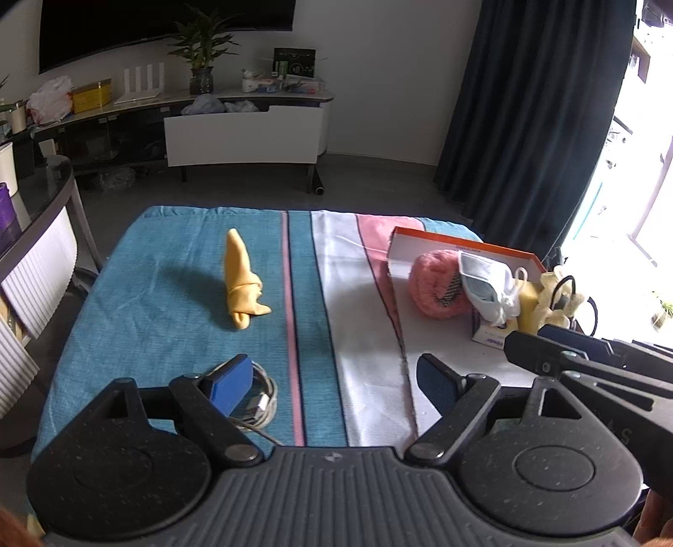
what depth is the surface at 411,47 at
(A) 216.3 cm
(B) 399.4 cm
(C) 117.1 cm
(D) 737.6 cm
(C)

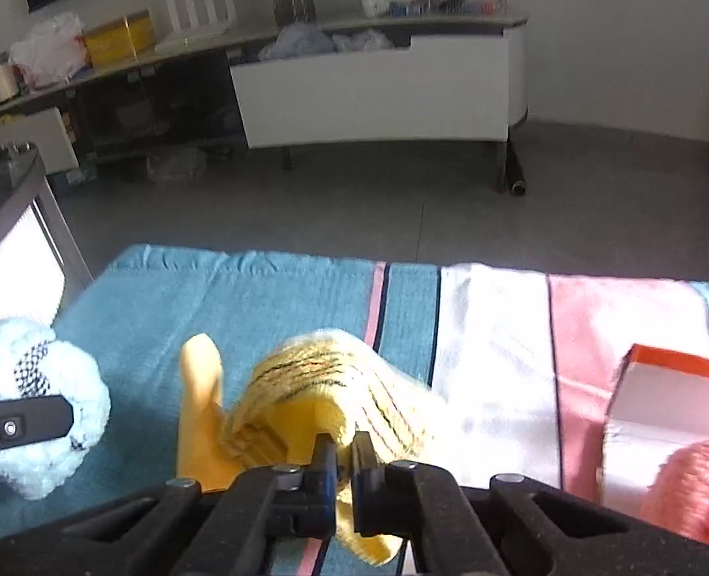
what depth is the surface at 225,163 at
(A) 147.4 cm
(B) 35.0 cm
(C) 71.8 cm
(A)

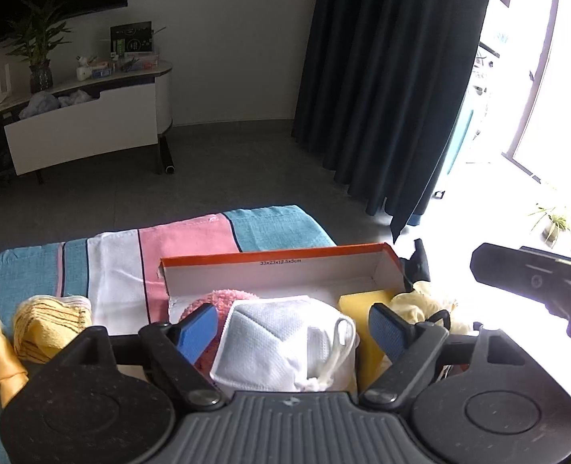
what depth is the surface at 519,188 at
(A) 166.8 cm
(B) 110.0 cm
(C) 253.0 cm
(A)

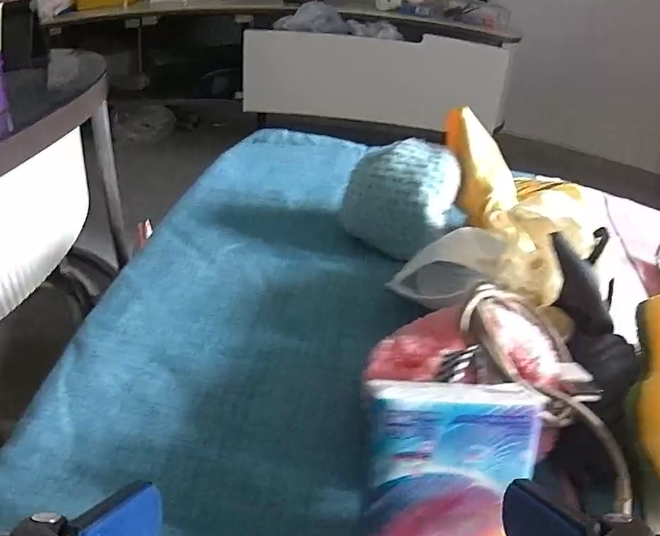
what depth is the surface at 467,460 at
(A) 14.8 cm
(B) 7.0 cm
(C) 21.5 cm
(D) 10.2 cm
(A)

